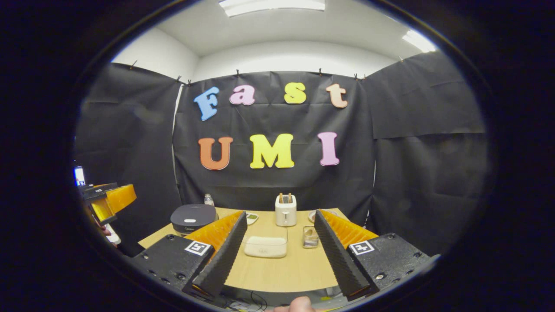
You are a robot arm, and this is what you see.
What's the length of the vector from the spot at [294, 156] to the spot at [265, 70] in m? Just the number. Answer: 1.018
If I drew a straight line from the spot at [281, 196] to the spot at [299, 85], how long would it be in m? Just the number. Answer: 1.108
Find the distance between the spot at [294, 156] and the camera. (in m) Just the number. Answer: 1.116
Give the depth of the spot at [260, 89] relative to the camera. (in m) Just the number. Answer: 1.125
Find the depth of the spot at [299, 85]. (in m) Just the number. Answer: 1.146
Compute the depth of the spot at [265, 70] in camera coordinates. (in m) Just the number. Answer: 1.142
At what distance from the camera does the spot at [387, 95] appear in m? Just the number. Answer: 0.834
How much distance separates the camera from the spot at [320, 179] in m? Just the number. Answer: 1.094
